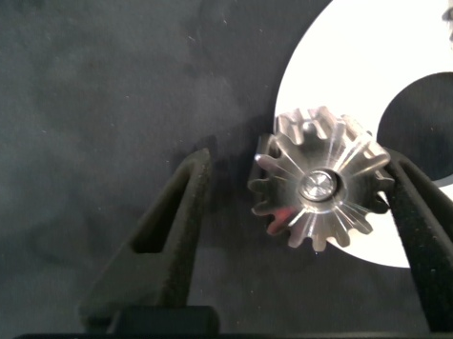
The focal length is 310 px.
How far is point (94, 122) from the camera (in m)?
0.14
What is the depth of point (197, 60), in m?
0.13
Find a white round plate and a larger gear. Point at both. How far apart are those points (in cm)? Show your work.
White round plate: at (338, 57), depth ≈ 12.2 cm
Larger gear: at (317, 186), depth ≈ 10.6 cm
Difference in the image plane ≈ 5.1 cm
Depth difference = 12.2 - 10.6 = 1.6 cm
Straight-line distance = sqrt(difference in the image plane^2 + depth difference^2) = sqrt(5.1^2 + 1.6^2) = 5.3 cm
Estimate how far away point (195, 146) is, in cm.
14.3
